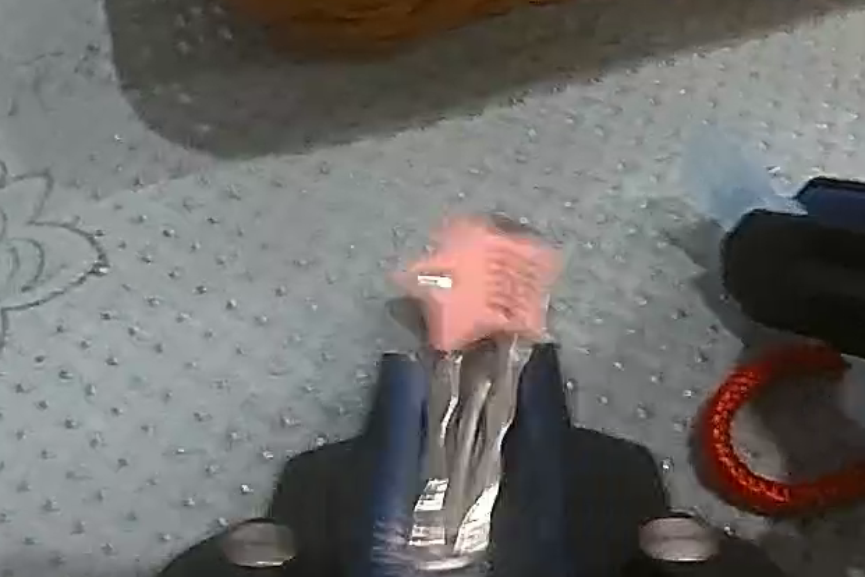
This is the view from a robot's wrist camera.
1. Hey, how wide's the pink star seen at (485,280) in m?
0.023 meters.
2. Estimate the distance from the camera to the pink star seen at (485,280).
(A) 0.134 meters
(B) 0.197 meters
A
